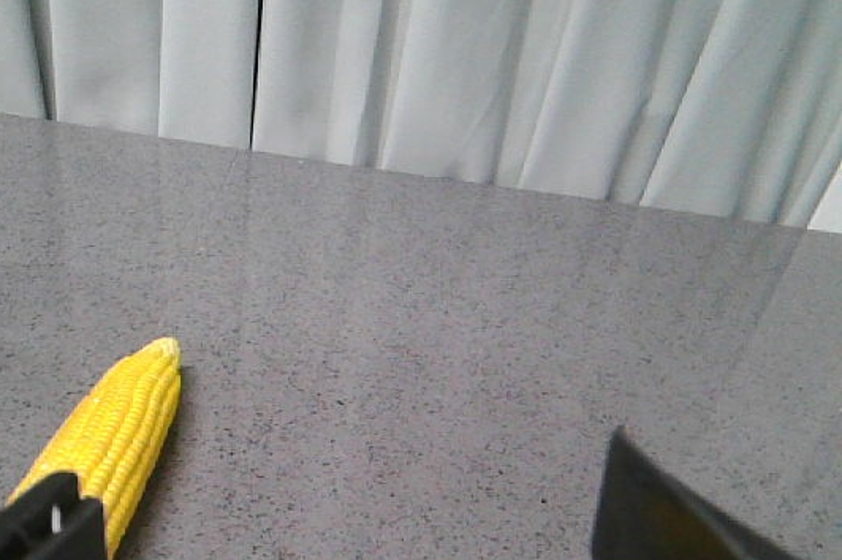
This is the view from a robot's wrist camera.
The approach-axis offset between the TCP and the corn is 213 mm.
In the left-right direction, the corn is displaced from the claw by 106 mm left.
